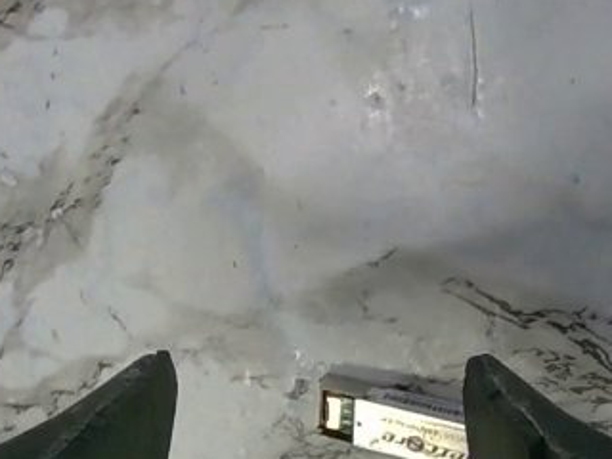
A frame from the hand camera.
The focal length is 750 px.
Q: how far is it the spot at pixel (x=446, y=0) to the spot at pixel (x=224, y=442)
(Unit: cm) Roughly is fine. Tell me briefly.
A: Somewhere around 13cm.
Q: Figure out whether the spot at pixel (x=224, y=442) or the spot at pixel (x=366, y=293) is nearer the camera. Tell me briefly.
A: the spot at pixel (x=366, y=293)
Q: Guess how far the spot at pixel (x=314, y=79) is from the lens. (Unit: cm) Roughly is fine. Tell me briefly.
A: Depth: 17cm.
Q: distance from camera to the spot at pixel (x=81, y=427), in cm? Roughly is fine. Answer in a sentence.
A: The camera is 10cm from the spot at pixel (x=81, y=427).
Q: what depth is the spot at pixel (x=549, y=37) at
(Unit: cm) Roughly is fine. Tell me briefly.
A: Approximately 15cm.
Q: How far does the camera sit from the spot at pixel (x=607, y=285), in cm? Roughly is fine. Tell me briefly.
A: 15cm from the camera.
